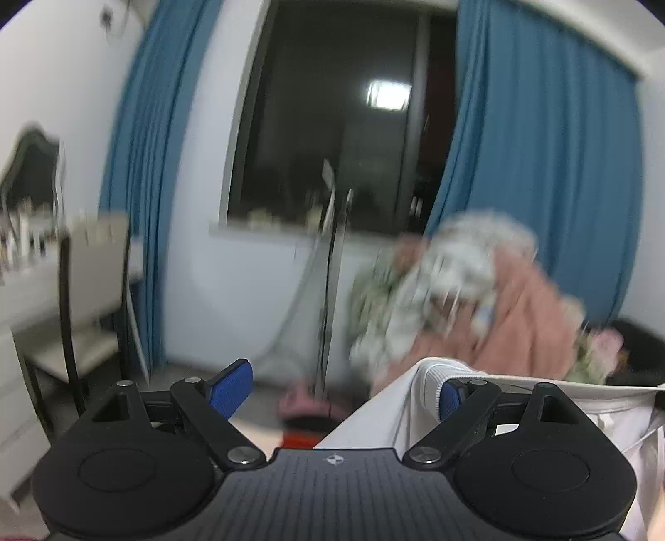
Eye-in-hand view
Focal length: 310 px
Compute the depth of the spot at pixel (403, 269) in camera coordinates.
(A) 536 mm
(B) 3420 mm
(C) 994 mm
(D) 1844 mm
C
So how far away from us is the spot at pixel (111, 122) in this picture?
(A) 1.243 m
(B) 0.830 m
A
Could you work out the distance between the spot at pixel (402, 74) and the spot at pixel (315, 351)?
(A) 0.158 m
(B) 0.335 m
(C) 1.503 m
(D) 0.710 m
C
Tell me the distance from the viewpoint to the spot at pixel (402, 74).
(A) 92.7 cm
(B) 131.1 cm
B
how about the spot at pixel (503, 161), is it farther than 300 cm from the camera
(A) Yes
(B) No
B
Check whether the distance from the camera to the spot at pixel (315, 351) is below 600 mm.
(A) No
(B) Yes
A
